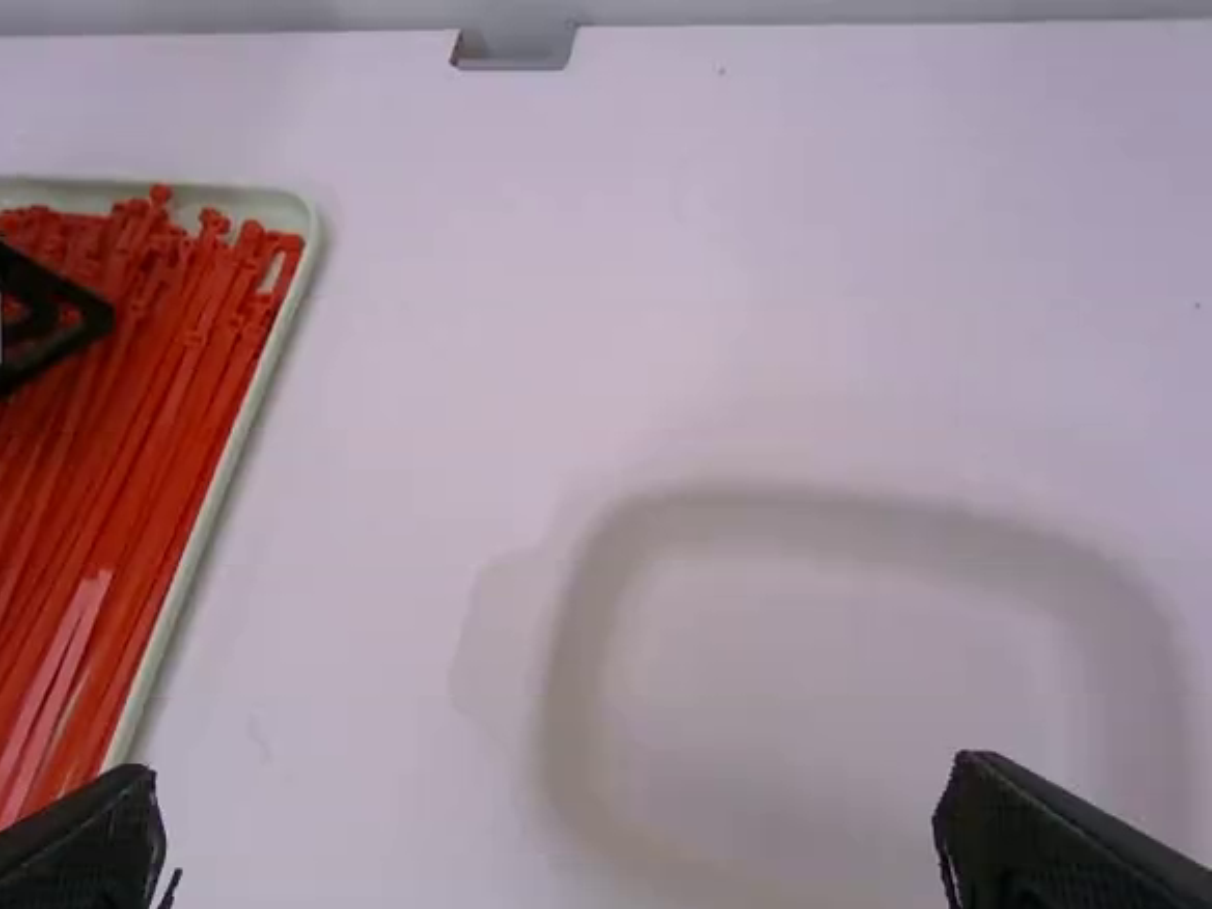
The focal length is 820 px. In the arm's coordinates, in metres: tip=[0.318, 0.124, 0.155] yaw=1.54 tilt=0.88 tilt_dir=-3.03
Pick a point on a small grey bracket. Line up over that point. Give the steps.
Small grey bracket: pixel (521, 46)
Where the gripper would land: (655, 847)
Gap right in the picture: about -0.048 m
Gap up in the picture: about 0.392 m
Picture right, in the arm's axes = (cos(yaw), sin(yaw)) = (cos(1.54), sin(1.54)) = (0.031, 1.000)
Picture up, in the arm's axes = (-sin(yaw), cos(yaw)) = (-1.000, 0.031)
Move = gap right * picture right + gap up * picture up = -0.048 * (0.031, 1.000) + 0.392 * (-1.000, 0.031) = (-0.393, -0.036) m
Goal = tip + move = (0.318, 0.124) + (-0.393, -0.036) = (-0.075, 0.088) m
Distance to move = sqrt((-0.393)^2 + (-0.036)^2) = 0.395 m
Lined up to begin with (within 0.02 m)? 0.395 >= 0.02, so no
